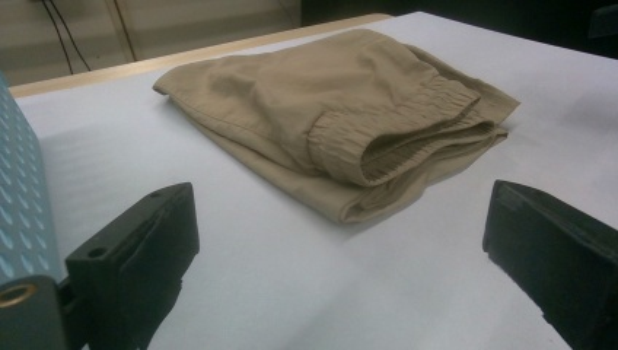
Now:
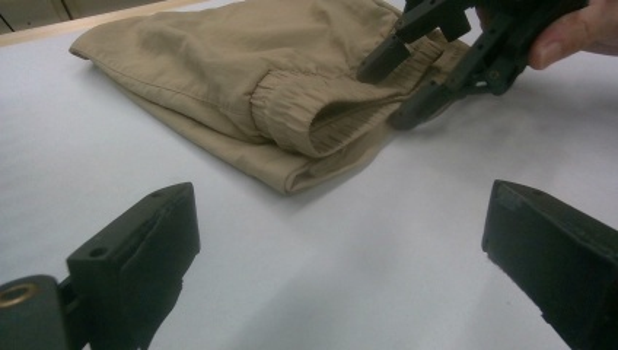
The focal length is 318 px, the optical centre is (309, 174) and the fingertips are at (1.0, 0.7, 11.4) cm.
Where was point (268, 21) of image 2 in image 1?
[321, 66]
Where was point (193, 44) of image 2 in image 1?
[259, 90]
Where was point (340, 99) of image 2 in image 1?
[386, 133]
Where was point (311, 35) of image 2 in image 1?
[357, 79]
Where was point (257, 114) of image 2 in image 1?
[313, 150]
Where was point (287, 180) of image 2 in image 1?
[342, 210]
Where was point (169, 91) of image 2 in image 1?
[238, 127]
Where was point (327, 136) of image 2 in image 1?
[375, 169]
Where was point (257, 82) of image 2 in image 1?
[313, 122]
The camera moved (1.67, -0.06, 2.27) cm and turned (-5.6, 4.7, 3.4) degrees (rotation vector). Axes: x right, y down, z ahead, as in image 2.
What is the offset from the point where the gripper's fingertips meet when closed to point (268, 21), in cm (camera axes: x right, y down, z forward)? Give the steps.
Match in image 1: (321, 66)
Lens distortion: small
Without the rotation = (321, 66) rotated by (5.6, -4.7, -3.4) degrees = (287, 30)
Shift in x = 287 - 268 = 19 px
Pixels from centre = 287 - 309 = -22 px
Depth = (focal length * move right - pixels from centre * move ahead) / shift = (318 * 1.67 - (-22) * 2.27) / 19 = (531.06 - (-49.94)) / 19 = 581 / 19 = 30.6 cm
Right of the camera ~ -3.9 cm
Down from the camera ~ -14.9 cm
From the fingertips = (right, down, depth) - fingertips = (-3.9, -14.9, 30.6) - (1.0, 0.7, 11.4) = (-4.9, -15.6, 19.2) cm
Would closing now pinch that exact spot? no
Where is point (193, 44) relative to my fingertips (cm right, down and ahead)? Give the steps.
Match in image 1: (259, 90)
Lens distortion: small
Without the rotation = (259, 90) rotated by (5.6, -4.7, -3.4) degrees = (224, 58)
Shift in x = 224 - 193 = 31 px
Pixels from centre = 224 - 309 = -85 px
Depth = (focal length * move right - pixels from centre * move ahead) / shift = (318 * 1.67 - (-85) * 2.27) / 31 = (531.06 - (-192.95)) / 31 = 724.01 / 31 = 23.4 cm
Right of the camera ~ -8.7 cm
Down from the camera ~ -9.7 cm
From the fingertips = (right, down, depth) - fingertips = (-8.7, -9.7, 23.4) - (1.0, 0.7, 11.4) = (-9.7, -10.4, 12.0) cm
Would closing now pinch that exact spot? no
